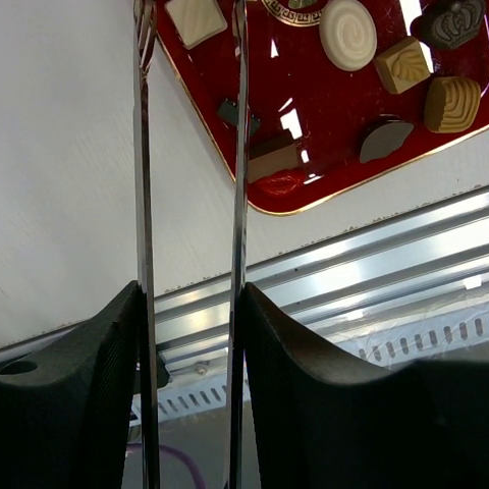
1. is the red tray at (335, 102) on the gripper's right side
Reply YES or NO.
YES.
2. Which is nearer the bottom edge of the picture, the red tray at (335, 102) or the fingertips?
The fingertips are nearer the bottom of the picture than the red tray at (335, 102).
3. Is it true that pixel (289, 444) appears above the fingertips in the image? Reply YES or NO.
NO.
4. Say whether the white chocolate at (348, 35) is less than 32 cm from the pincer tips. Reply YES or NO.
YES.
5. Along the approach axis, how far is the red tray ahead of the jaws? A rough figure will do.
The axial distance from the jaws to the red tray is 13 cm.
